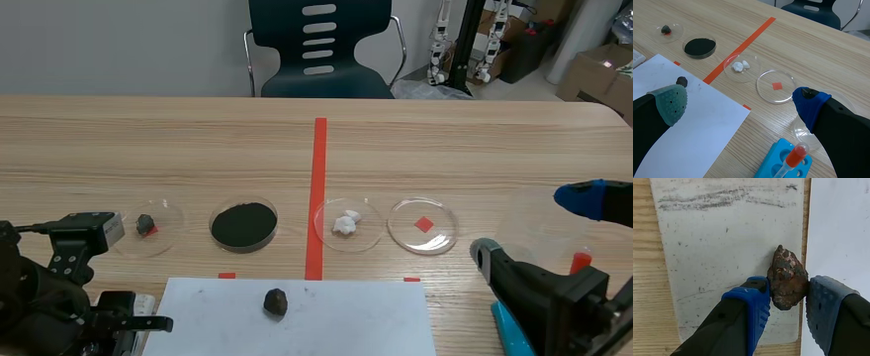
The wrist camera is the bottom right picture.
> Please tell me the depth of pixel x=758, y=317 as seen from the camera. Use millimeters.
around 120 mm
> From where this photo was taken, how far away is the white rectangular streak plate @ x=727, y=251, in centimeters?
around 11.5 cm
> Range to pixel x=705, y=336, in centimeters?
around 8.7 cm
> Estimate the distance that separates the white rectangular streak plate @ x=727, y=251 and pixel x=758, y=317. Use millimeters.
around 33 mm
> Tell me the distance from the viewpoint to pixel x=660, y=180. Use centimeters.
around 10.5 cm
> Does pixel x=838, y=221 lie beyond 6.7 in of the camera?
no
